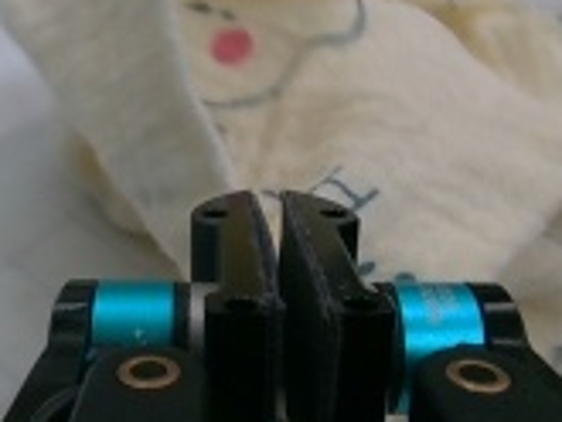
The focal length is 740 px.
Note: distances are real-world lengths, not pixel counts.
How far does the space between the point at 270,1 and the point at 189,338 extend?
0.428 feet

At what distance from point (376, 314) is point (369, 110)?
4.09 inches

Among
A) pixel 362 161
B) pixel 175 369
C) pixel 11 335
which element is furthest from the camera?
pixel 362 161

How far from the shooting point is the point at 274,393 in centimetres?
8.1

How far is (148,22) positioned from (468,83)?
8.1 centimetres

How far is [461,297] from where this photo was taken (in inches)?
3.41

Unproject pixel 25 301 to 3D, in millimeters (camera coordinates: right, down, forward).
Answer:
(-55, 19, 153)

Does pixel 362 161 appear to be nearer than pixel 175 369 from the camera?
No

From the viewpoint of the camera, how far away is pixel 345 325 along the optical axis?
0.08m

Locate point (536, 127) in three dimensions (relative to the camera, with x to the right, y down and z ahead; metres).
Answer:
(0.059, -0.019, 0.181)

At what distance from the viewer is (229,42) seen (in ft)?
0.61

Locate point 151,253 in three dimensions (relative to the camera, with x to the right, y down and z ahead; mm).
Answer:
(-31, 10, 173)

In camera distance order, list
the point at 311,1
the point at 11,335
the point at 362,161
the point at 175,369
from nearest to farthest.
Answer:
the point at 175,369 < the point at 11,335 < the point at 362,161 < the point at 311,1

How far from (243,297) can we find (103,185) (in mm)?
106

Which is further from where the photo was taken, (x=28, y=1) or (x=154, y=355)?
(x=28, y=1)

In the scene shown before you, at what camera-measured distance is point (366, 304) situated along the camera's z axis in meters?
0.08

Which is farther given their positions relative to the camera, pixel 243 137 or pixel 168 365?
pixel 243 137

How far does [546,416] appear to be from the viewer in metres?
0.07

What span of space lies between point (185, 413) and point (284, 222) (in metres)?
0.04

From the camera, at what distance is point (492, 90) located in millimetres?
185

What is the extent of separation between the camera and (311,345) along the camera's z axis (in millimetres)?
83

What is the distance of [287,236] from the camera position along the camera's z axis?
98mm

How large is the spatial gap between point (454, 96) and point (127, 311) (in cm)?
12.1
